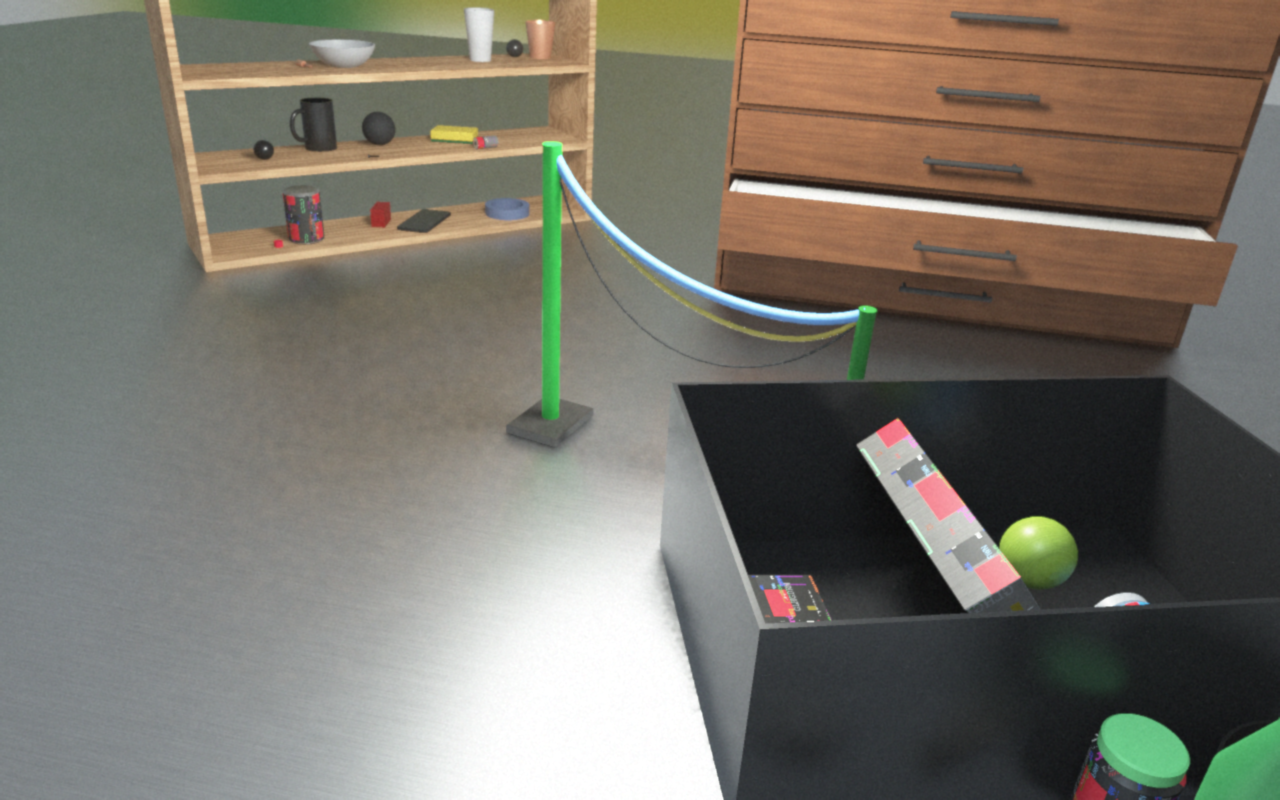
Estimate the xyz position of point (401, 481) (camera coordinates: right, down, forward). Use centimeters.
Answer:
(-31.3, 10.7, 122.7)

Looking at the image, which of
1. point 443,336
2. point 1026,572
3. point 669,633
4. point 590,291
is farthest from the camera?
point 590,291

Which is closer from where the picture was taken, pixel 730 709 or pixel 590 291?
pixel 730 709

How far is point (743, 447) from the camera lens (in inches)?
42.32

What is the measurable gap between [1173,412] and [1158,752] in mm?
509

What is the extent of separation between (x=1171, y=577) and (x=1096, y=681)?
1.444 ft

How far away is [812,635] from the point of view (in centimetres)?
68.9

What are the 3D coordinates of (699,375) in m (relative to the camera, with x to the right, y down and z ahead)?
(0.099, -0.041, 1.554)

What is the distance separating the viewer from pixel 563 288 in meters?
1.877

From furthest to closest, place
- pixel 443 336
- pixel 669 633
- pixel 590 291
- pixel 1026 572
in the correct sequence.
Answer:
pixel 590 291
pixel 443 336
pixel 669 633
pixel 1026 572

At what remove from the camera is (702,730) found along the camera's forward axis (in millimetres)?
877

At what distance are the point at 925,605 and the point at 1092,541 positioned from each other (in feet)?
0.934

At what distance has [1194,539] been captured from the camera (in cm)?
106.8

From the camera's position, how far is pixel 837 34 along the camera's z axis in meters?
1.636

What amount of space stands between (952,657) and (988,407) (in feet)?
1.483

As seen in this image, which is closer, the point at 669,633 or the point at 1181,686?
the point at 1181,686

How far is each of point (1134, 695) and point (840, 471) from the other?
412 millimetres

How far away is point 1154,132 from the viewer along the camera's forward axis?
159.8 centimetres

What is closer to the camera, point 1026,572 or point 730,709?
point 730,709

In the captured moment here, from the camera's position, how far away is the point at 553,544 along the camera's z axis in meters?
1.122

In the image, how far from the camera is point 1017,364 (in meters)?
1.657

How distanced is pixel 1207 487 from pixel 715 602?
0.615 m

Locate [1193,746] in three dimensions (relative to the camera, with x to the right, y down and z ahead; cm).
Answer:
(47.7, 29.9, 80.8)
